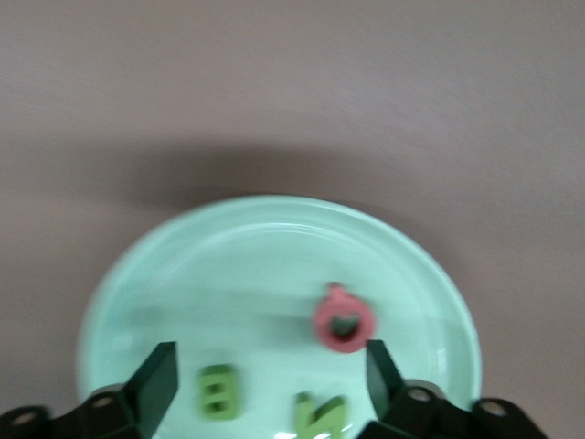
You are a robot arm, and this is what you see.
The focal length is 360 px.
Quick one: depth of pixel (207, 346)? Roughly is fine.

196 mm

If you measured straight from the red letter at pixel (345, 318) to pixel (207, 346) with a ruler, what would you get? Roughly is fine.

78 mm

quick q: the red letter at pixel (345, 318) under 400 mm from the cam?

Yep

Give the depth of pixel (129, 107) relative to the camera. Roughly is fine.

173 mm

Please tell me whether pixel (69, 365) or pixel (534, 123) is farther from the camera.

Pixel (69, 365)

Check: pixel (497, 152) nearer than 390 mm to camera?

Yep

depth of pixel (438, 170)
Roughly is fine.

175 mm

